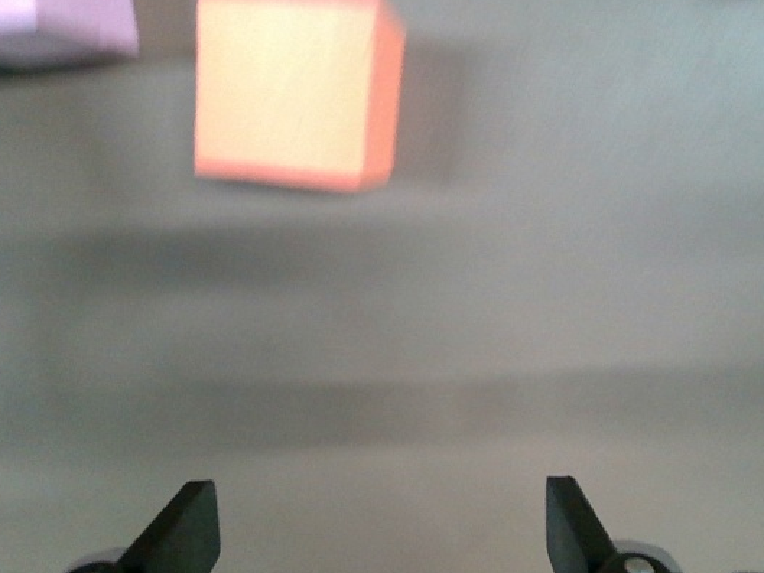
Operator: Between the claim that the purple block at <44, 0> is further left than the orange block at <299, 61> and the claim that the orange block at <299, 61> is further left than the purple block at <44, 0>, which is correct, the first claim or the second claim?
Robot: The first claim
Operator: If the purple block at <44, 0> gets towed away from the middle of the image, which side goes last, right or left?
Robot: Right
